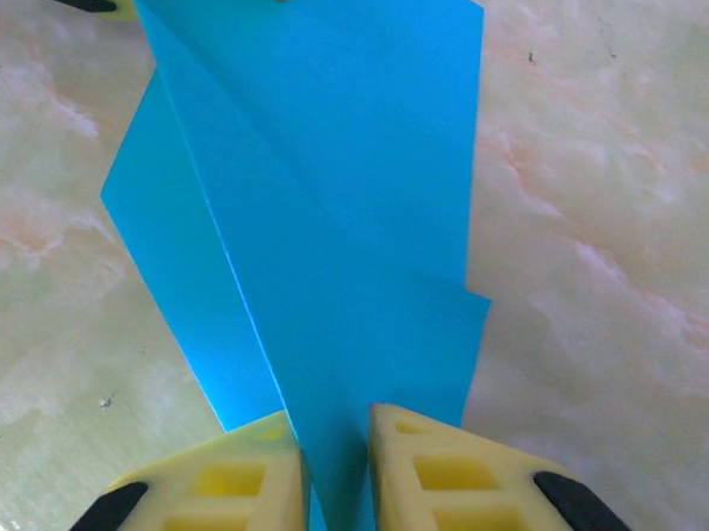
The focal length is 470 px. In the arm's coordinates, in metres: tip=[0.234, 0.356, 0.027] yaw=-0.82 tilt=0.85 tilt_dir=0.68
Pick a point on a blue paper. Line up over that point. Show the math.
Blue paper: pixel (323, 105)
Where the gripper would land: (339, 427)
Error right in the image ~ -0.002 m
Error up in the image ~ 0.083 m
Image right, in the arm's axes = (cos(yaw), sin(yaw)) = (cos(-0.82), sin(-0.82)) = (0.682, -0.731)
Image up, in the arm's axes = (-sin(yaw), cos(yaw)) = (0.731, 0.682)
Move = error right * image right + error up * image up = -0.002 * (0.682, -0.731) + 0.083 * (0.731, 0.682) = (0.059, 0.058) m
Goal = tip + move = (0.234, 0.356) + (0.059, 0.058) = (0.293, 0.414) m
Distance to move = sqrt(0.059**2 + 0.058**2) = 0.083 m
Lined up already (within 0.02 m)? 0.083 >= 0.02, so no
